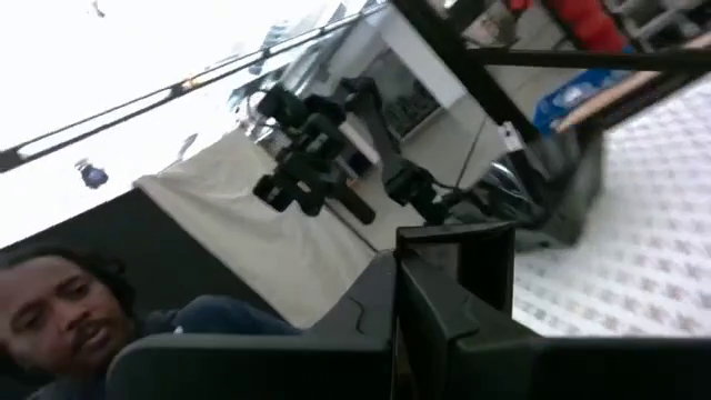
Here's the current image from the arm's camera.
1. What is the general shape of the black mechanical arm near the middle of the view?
It has a bent, jointed shape made up of several blocky segments.
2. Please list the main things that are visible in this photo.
The photo shows a man, black gripper jaws, a black robotic arm, a hanging pale cloth, and a white patterned surface.
3. depth check: the point at x=633, y=222 vs point x=238, y=77, which is farther
Point x=238, y=77
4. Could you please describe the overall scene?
The view is tilted and shows an indoor workspace, with black gripper jaws in the foreground and a black robotic arm beyond them. A man appears at the lower left, near a dark panel and a hanging pale cloth. A white surface with a repeating pattern lies on the right, and red and blue items can be seen at the upper right.
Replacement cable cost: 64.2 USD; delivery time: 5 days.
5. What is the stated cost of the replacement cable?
64.2 USD
